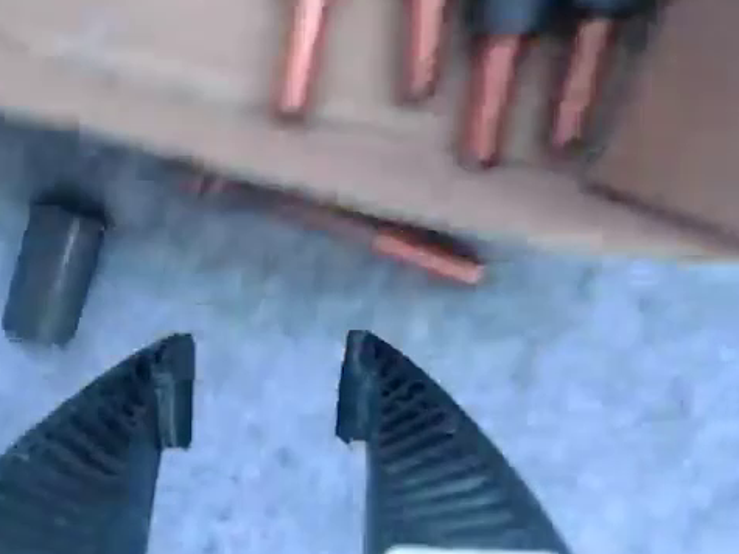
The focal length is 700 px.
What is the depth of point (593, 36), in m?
0.149
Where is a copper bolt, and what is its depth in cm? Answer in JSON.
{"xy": [581, 86], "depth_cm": 15.2}
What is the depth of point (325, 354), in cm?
17.6
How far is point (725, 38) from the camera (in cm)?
12.4
